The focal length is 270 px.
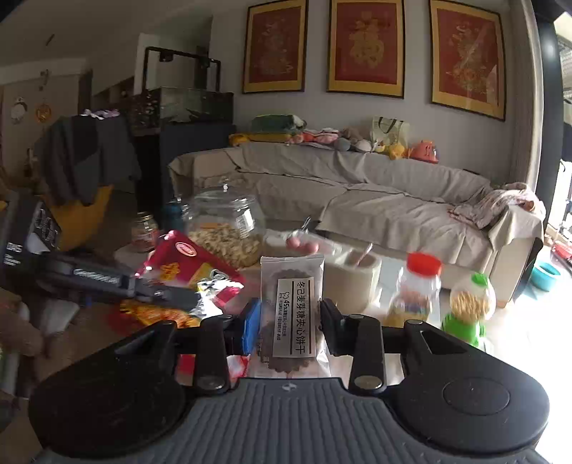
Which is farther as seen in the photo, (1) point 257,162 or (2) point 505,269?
(1) point 257,162

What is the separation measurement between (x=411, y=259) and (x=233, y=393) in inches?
16.77

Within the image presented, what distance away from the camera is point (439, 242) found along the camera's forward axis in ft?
4.307

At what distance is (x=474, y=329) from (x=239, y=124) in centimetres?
272.2

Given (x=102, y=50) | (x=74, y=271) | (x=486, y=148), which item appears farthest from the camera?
(x=102, y=50)

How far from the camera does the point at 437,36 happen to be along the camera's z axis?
1455 millimetres

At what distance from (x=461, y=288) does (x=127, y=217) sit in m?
2.662

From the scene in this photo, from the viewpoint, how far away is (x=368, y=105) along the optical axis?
196.7 centimetres

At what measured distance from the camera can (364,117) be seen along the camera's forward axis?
2.018m

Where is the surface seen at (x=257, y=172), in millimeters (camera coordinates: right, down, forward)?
(-286, -618, 2325)

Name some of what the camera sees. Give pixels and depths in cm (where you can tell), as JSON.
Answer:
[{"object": "green-based dispenser", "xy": [468, 303], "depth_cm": 36.5}, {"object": "red-capped bottle", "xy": [416, 288], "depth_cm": 41.0}, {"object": "sofa", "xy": [375, 186], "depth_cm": 192.6}, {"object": "clear cookie pack", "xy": [290, 309]}]

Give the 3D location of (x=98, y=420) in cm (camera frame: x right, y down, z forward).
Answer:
(-4.0, 3.8, 3.5)

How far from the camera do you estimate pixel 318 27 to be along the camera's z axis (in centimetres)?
186.3

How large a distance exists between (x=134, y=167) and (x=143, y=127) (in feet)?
2.618

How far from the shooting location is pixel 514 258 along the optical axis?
1148 mm

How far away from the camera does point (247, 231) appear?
81.6cm

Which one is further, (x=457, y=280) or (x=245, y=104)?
(x=245, y=104)

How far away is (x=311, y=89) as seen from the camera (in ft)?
7.001
